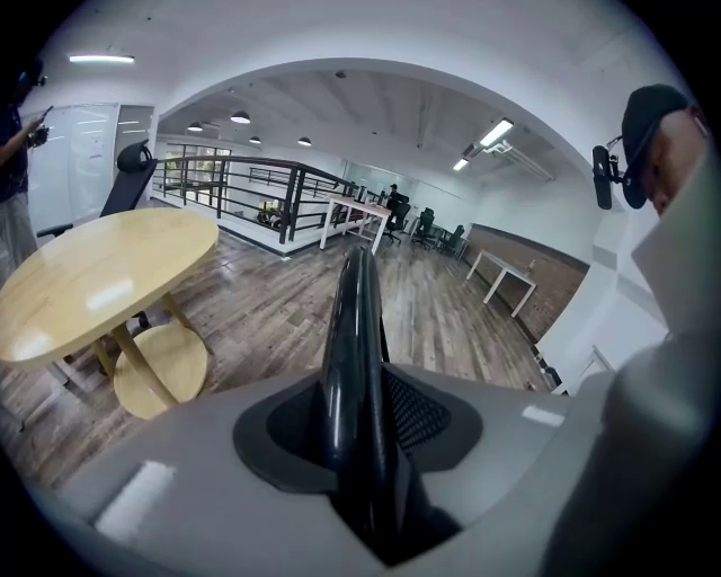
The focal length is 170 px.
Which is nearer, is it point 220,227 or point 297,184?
point 297,184

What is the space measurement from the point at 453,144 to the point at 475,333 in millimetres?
5434

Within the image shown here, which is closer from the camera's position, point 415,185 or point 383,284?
point 383,284

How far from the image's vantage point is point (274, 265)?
5.292 ft

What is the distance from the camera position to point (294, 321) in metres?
1.097

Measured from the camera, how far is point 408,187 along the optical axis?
5161 mm

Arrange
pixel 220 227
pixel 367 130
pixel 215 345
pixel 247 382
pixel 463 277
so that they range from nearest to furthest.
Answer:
pixel 247 382
pixel 215 345
pixel 220 227
pixel 463 277
pixel 367 130

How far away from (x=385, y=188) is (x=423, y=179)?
50.85 inches

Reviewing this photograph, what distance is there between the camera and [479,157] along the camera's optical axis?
11.733 ft

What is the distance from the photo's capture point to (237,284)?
1209 mm

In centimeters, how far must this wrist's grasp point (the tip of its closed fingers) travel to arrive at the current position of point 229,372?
92.0

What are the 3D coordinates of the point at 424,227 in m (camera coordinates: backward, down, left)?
(-4.572, -1.649, -1.987)

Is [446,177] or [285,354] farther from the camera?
[446,177]

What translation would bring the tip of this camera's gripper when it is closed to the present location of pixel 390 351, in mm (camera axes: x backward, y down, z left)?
(-1008, 413, -234)

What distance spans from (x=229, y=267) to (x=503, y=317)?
12.443 feet

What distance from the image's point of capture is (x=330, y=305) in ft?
4.450

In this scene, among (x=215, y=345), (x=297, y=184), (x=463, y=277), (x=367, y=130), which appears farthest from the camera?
(x=367, y=130)

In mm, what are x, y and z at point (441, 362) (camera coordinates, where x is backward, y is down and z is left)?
(-1146, 599, -653)

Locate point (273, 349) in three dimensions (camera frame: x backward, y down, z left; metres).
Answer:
(-0.868, 0.373, 0.463)

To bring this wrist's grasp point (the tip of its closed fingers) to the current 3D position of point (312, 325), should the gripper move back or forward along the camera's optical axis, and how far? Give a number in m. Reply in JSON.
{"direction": "forward", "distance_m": 1.008}

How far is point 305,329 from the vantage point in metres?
1.067

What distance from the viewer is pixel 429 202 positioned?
512.5cm

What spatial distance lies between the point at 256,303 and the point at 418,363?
122.7cm

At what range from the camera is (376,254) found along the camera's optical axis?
290.4 centimetres

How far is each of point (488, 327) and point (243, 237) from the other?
3.317 m

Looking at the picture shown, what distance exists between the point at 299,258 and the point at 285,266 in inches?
10.58

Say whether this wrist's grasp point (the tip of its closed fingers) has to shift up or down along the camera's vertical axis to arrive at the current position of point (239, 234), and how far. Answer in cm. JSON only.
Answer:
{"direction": "up", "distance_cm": 67.8}
